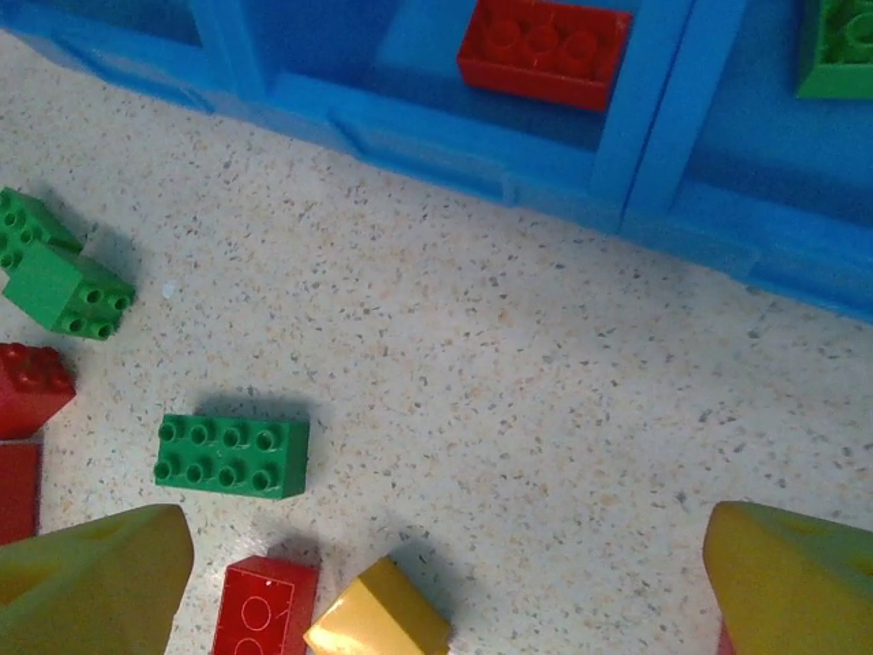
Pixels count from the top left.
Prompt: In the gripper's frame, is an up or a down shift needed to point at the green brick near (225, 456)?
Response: down

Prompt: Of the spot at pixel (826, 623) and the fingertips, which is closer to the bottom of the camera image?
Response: the spot at pixel (826, 623)

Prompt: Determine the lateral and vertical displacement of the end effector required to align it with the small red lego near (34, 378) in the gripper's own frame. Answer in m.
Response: 0.196 m left, 0.060 m down

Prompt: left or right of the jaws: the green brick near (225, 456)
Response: left

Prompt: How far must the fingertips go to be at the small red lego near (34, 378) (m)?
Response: approximately 0.254 m

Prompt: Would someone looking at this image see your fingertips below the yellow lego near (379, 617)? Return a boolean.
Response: false

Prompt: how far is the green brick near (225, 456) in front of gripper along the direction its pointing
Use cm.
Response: approximately 11.2 cm

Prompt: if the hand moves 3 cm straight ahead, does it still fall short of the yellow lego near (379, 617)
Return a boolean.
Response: true

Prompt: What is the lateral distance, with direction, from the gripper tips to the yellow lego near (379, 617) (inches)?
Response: 0.9 in left

